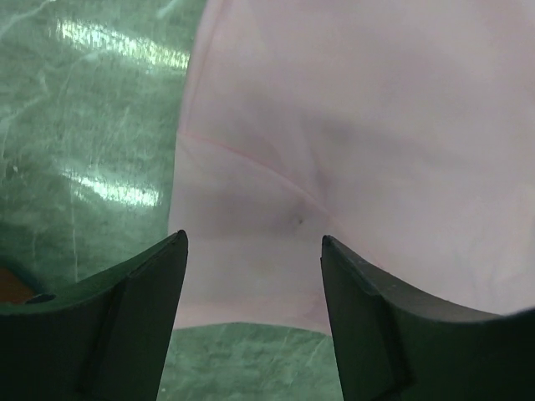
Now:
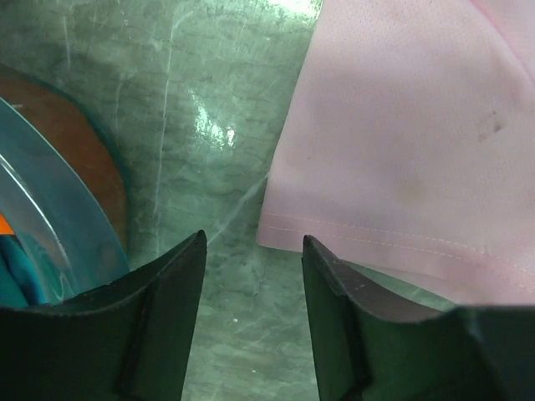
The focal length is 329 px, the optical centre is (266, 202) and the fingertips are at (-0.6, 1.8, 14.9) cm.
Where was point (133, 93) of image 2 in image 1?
[46, 241]
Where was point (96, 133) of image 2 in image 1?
[19, 279]
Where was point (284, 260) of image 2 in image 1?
[190, 333]
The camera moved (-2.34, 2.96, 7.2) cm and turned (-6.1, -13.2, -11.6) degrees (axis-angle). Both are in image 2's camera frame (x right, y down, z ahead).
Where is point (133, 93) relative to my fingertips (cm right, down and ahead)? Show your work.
In image 1: (46, 241)
Lens distortion: small
Without the rotation = (46, 241) rotated by (6.1, 13.2, 11.6) degrees = (143, 171)
Shift in y = 171 - 93 = 78 px
Pixels from centre = 171 - 202 = -31 px
Depth = (focal length * move down - pixels from centre * move ahead) / shift = (329 * 2.96 - (-31) * 7.2) / 78 = (973.84 - (-223.2)) / 78 = 1197.04 / 78 = 15.3 cm
Right of the camera = (x - centre x) * depth / focal length = (133 - 266) * 15.3 / 329 = -6.2 cm
Down from the camera = (y - centre y) * depth / focal length = (93 - 202) * 15.3 / 329 = -5.1 cm
Offset = (right, down, depth) - fingertips = (-6.2, -5.1, 15.3) - (-0.6, 1.8, 14.9) = (-5.6, -6.9, 0.4) cm
Between the fingers? no
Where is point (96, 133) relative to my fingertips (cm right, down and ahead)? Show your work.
In image 1: (19, 279)
Lens distortion: small
Without the rotation = (19, 279) rotated by (6.1, 13.2, 11.6) degrees = (118, 199)
Shift in y = 199 - 133 = 66 px
Pixels from centre = 199 - 202 = -3 px
Depth = (focal length * move down - pixels from centre * move ahead) / shift = (329 * 2.96 - (-3) * 7.2) / 66 = (973.84 - (-21.6)) / 66 = 995.44 / 66 = 15.1 cm
Right of the camera = (x - centre x) * depth / focal length = (96 - 266) * 15.1 / 329 = -7.8 cm
Down from the camera = (y - centre y) * depth / focal length = (133 - 202) * 15.1 / 329 = -3.2 cm
Offset = (right, down, depth) - fingertips = (-7.8, -3.2, 15.1) - (-0.6, 1.8, 14.9) = (-7.2, -5.0, 0.2) cm
Between the fingers? no
